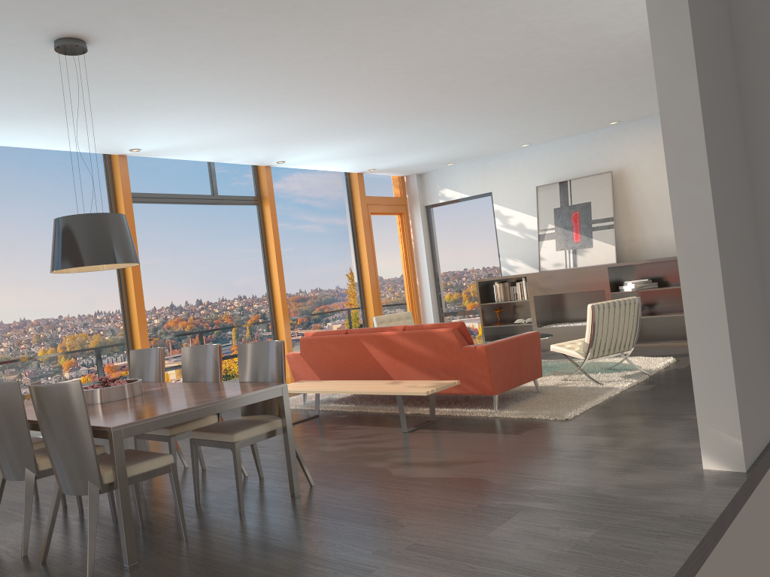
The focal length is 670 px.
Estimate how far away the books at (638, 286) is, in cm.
915.8
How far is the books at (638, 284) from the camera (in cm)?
915.8
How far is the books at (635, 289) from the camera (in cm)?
915.7
